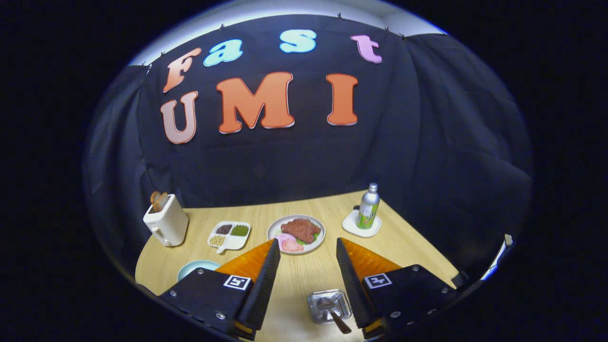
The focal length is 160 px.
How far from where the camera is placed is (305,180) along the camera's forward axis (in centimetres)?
81.2

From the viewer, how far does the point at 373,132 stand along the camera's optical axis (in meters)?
0.724

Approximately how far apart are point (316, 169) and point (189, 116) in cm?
76.0

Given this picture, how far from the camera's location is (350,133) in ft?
2.356

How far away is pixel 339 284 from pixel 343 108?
790 mm

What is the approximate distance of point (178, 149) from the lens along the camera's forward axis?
2.098ft

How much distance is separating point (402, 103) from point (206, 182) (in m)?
1.217

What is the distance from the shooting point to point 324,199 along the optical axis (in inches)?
31.25

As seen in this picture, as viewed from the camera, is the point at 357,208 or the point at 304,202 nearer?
the point at 357,208

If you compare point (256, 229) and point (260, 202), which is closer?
point (256, 229)

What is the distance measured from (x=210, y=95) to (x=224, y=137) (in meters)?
0.274

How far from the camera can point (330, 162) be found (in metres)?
0.779

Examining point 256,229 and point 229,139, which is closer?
point 256,229

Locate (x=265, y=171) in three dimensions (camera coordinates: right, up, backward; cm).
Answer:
(-21.3, 3.5, -76.1)

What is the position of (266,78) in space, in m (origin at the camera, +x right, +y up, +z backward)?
(-0.188, 0.515, -0.550)

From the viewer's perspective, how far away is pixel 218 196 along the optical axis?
80.0cm

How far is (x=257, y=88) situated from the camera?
570 mm
